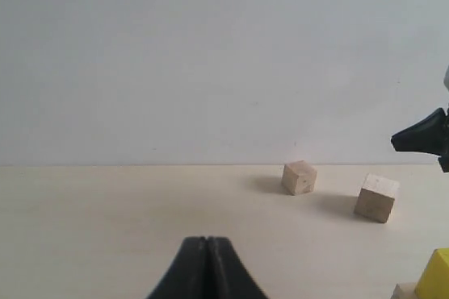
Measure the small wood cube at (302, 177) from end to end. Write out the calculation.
Actual size: about 5.4 cm
Opposite edges: (283, 177), (316, 177)
Size in pixels = 316 - 283 = 33 px
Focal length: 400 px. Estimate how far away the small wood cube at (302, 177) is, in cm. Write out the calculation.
Depth = focal length * actual size / size in pixels = 400 * 5.4 / 33 = 65.5 cm
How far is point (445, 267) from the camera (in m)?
0.353
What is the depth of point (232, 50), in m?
0.618
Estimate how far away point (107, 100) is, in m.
0.648
